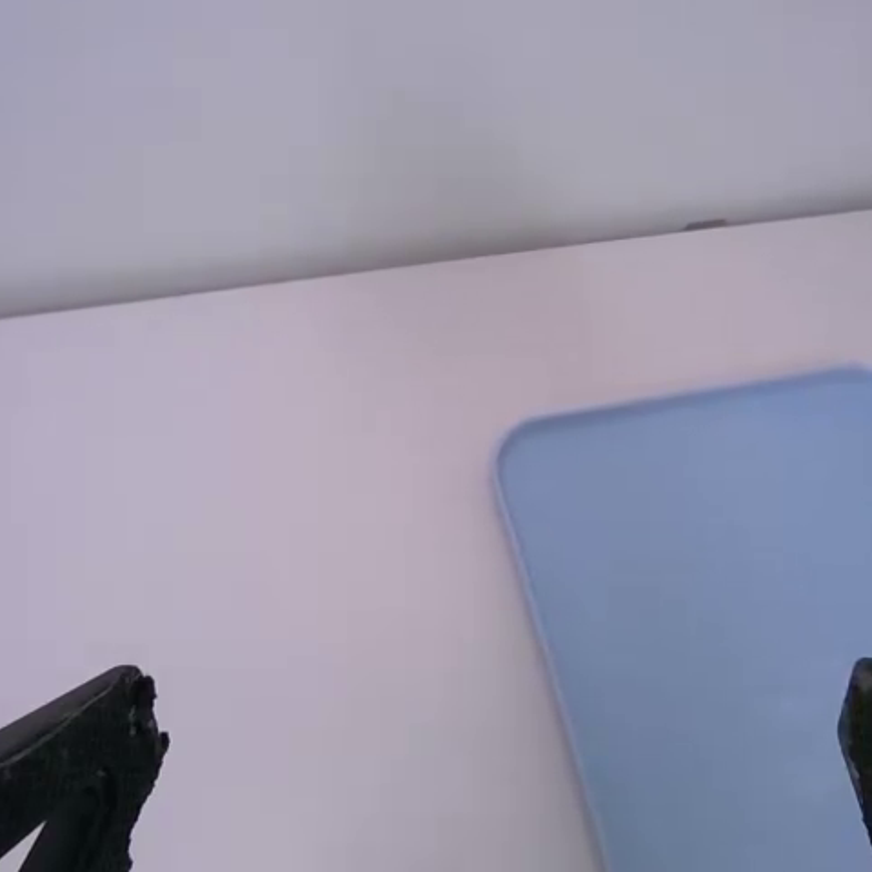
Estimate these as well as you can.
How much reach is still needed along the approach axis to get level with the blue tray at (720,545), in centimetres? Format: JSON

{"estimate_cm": 25.1}

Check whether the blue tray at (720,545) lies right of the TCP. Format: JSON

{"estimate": true}

